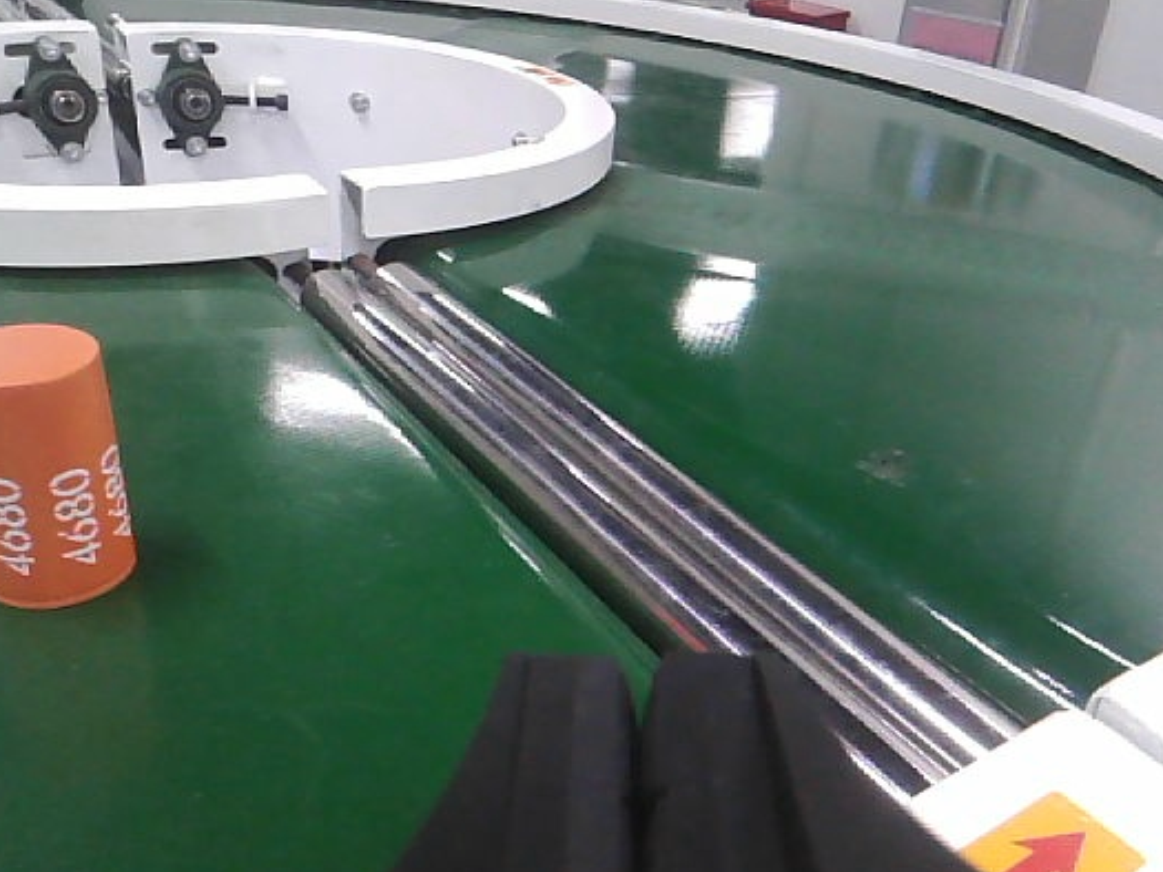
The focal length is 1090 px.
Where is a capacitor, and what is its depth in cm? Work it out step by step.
Position in the image: (34, 468)
Edges: (7, 326), (66, 606)
Span in the image = sqrt((66 - 7)^2 + (606 - 326)^2) = 286 px
True span: about 8.8 cm
Depth = focal length * true span / span in the image = 1090 * 8.8 / 286 = 33.5 cm
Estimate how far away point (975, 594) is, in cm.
39.4
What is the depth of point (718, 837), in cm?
8.9
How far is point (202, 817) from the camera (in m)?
0.28
